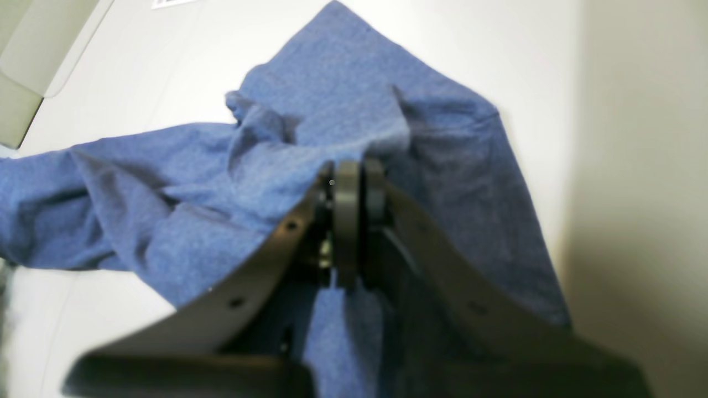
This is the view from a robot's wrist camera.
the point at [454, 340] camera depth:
0.055 metres
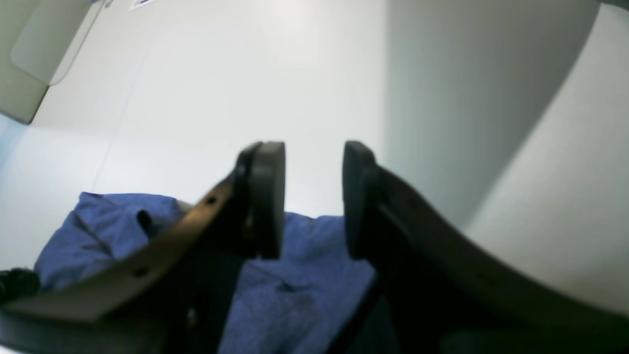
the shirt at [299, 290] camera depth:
0.214 metres
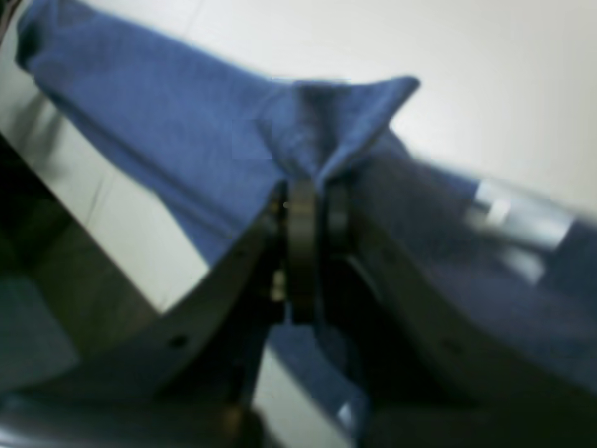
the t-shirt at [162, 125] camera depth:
0.271 metres
